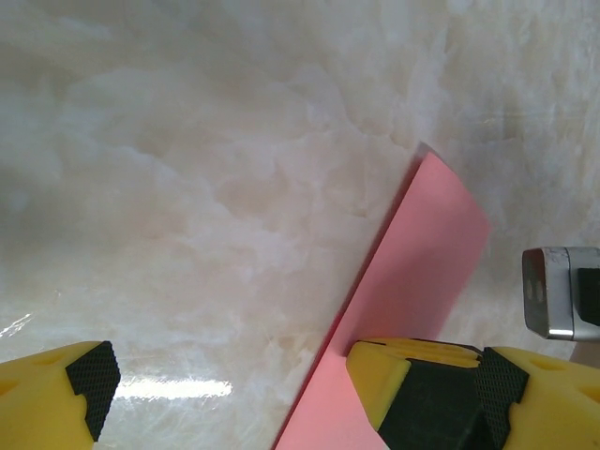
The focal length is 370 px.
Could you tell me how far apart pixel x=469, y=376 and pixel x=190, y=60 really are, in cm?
I'd say 16.5 centimetres.
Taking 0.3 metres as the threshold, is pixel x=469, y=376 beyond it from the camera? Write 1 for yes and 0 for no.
0
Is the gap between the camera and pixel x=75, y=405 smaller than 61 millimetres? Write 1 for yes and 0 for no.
0
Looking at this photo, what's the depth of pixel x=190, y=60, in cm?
Its depth is about 13.0 centimetres.
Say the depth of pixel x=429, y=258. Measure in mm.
I'd say 241 millimetres.
